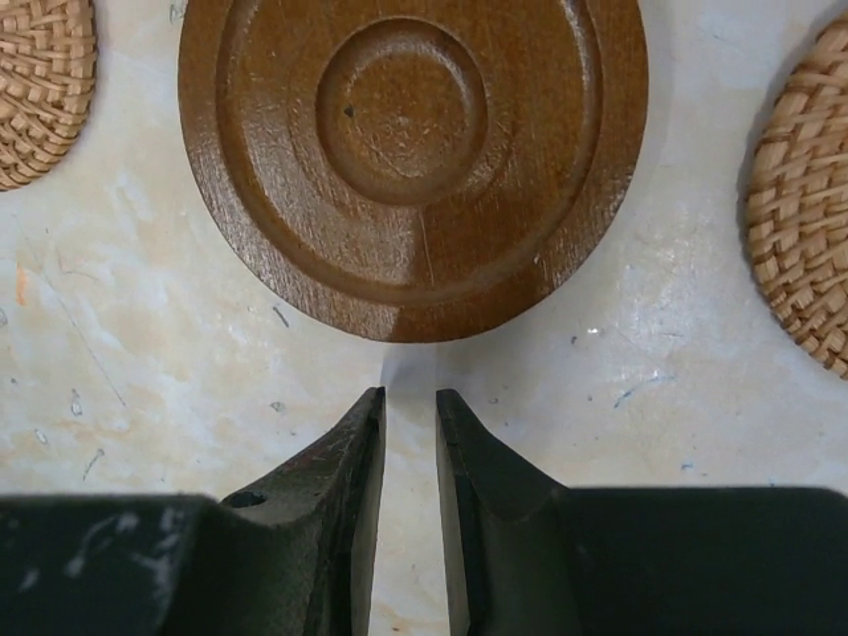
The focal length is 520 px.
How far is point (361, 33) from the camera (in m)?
0.116
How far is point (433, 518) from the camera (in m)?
0.168
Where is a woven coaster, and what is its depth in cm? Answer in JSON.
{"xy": [48, 56], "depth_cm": 13.3}
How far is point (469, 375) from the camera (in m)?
0.147
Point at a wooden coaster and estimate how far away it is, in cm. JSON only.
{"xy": [414, 164], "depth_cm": 12.5}
